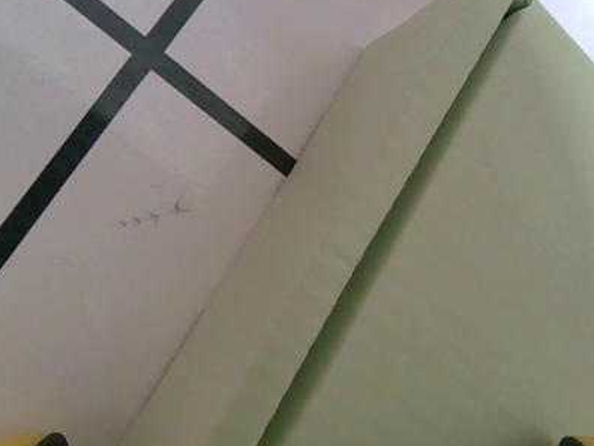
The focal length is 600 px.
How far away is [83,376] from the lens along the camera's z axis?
10.0cm

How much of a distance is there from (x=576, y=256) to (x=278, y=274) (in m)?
0.049

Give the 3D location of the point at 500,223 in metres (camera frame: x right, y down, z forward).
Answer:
(0.030, 0.000, 0.089)

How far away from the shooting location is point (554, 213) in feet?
0.307

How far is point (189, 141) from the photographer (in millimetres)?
108

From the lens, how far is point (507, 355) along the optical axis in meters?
0.089

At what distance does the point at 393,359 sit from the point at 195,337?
0.038m

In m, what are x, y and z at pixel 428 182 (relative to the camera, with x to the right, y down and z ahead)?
(0.018, -0.006, 0.083)

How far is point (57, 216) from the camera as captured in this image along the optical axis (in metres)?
0.099

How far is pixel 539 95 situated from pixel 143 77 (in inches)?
2.58

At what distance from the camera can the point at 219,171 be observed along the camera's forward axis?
11.0 centimetres

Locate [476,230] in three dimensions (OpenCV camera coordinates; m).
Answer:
(0.026, 0.001, 0.086)

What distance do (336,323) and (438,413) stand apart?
0.021 m

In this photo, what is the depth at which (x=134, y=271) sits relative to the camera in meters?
0.104

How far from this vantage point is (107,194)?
0.102 metres

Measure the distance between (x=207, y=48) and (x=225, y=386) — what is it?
0.063m

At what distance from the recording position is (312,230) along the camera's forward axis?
8.5 centimetres

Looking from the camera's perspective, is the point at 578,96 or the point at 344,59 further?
the point at 344,59

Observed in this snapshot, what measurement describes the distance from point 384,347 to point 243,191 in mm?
45

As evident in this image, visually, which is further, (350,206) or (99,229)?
(99,229)

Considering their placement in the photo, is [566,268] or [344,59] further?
[344,59]
